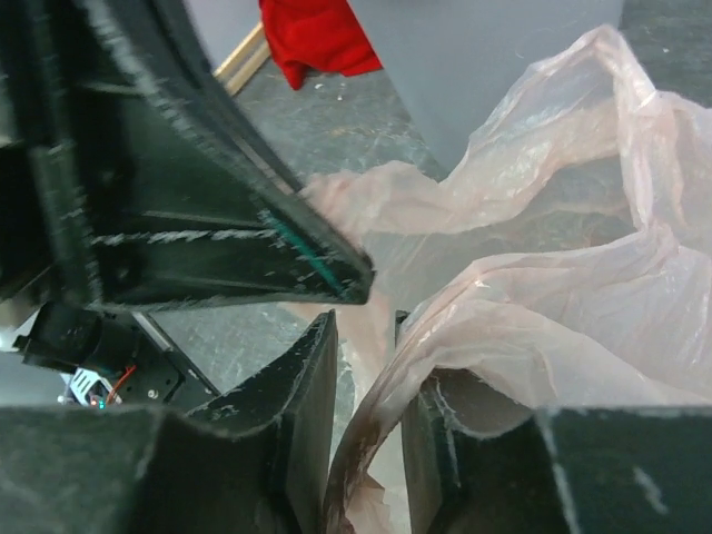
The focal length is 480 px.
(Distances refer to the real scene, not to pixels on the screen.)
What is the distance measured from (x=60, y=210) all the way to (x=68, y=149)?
0.02 meters

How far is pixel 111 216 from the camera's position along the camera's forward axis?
13.5 cm

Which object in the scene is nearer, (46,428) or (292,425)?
(46,428)

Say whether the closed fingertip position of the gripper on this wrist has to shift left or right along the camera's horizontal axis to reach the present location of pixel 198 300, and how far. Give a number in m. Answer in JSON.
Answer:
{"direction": "left", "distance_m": 0.050}

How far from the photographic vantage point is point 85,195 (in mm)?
124

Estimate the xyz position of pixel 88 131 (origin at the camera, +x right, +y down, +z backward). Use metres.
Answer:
(-0.066, -0.034, -0.121)

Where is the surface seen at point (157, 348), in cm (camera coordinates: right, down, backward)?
(-23.6, 9.7, -57.7)

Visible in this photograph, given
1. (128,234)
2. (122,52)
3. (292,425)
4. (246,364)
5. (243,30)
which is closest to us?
(292,425)

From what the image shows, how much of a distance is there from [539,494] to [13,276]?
0.14 metres

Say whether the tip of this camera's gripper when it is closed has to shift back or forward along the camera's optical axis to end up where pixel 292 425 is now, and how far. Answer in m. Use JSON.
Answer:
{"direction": "back", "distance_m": 0.077}

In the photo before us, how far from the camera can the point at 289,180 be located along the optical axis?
145 mm

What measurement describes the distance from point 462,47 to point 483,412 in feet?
1.03

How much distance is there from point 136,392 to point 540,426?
0.61 m

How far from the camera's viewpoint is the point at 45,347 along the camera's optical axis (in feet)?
1.55

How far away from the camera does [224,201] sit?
0.450ft

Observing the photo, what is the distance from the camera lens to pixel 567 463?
0.106ft

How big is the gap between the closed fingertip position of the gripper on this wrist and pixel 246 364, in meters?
0.41

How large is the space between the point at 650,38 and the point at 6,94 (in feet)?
1.97

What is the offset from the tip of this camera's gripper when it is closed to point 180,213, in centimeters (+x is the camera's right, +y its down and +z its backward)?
(-5.3, -3.3, 1.0)

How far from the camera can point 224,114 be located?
0.448 ft

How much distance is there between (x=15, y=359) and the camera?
67.6cm

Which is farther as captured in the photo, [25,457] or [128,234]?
[128,234]

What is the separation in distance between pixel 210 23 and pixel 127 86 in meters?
0.77

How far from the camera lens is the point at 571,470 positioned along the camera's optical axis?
0.105 ft

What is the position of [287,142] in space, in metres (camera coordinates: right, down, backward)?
(-0.091, -0.166, -0.648)

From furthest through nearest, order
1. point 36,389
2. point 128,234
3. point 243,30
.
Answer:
point 243,30
point 36,389
point 128,234

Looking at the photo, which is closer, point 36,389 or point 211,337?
point 211,337
